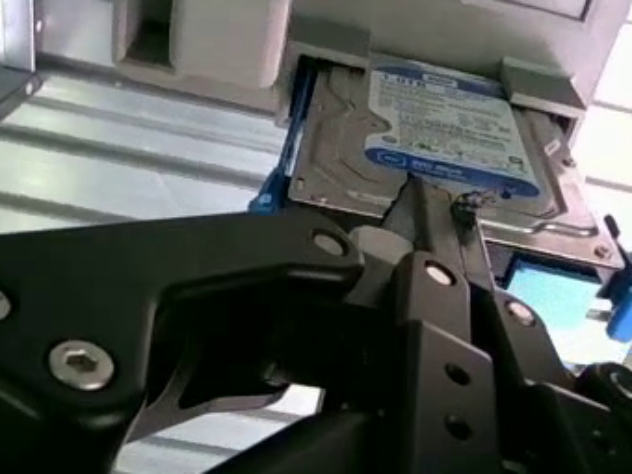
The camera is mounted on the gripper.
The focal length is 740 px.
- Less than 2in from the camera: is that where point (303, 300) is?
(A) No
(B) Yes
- A
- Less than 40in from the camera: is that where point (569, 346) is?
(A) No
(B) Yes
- B
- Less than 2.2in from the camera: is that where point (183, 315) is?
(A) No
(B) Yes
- A
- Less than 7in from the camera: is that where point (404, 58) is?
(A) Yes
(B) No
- B
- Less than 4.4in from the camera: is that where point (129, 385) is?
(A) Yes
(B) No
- A
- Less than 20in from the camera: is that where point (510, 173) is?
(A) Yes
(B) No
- A
